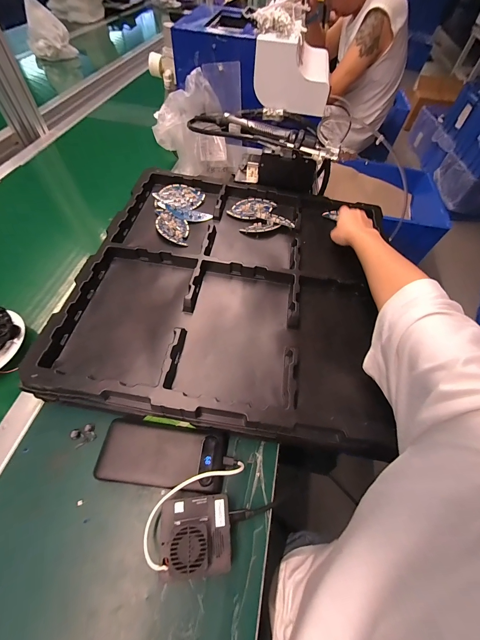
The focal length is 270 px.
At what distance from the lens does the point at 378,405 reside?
0.341 meters

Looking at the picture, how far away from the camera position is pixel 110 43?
174.6 cm

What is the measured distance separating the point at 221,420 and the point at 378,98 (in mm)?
1455

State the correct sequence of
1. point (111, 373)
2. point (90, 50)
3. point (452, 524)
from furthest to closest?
point (90, 50) > point (111, 373) > point (452, 524)

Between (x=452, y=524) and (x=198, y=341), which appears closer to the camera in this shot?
(x=452, y=524)

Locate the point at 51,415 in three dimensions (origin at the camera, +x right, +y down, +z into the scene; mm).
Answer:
(-268, 136, 382)

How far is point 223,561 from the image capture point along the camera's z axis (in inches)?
11.29

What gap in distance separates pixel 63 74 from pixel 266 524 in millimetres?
1874

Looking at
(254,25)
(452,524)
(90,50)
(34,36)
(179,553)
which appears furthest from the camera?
(90,50)

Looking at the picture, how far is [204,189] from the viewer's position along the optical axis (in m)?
0.603

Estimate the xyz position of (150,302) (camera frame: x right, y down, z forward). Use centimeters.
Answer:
(-14.3, -2.8, 43.2)

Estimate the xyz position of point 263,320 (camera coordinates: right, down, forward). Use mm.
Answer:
(38, 1, 430)

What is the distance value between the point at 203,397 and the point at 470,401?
257 millimetres

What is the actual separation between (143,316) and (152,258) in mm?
122

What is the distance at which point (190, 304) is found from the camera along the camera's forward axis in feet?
1.368

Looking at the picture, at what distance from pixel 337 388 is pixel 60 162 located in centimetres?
111.8

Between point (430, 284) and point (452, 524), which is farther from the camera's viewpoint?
point (430, 284)

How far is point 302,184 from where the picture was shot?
579 millimetres

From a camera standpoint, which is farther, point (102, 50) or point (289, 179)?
point (102, 50)

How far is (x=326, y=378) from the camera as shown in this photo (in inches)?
14.55

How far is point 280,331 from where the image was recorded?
418 millimetres

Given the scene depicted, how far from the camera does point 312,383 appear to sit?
0.363 m

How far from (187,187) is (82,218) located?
747 millimetres
